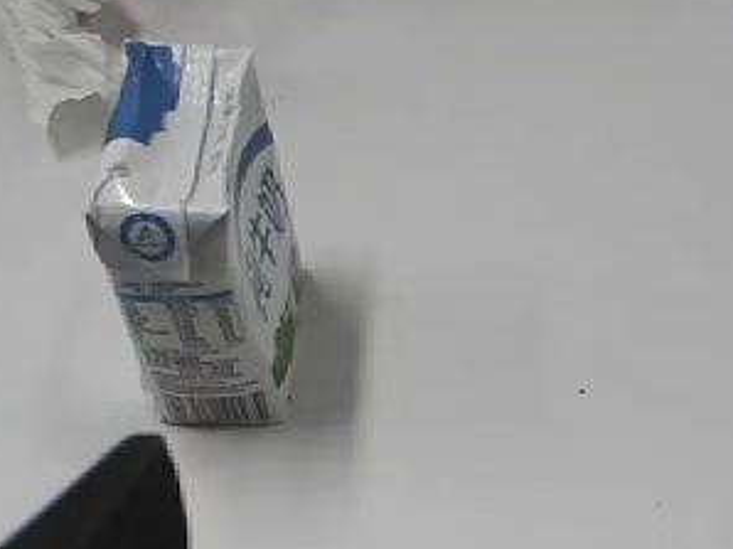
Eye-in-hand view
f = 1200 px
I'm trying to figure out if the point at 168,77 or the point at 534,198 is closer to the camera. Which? the point at 168,77
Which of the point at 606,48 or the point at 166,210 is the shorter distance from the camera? the point at 166,210
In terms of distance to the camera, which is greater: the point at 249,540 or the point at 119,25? the point at 119,25
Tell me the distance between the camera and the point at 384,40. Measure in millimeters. approximately 471 mm
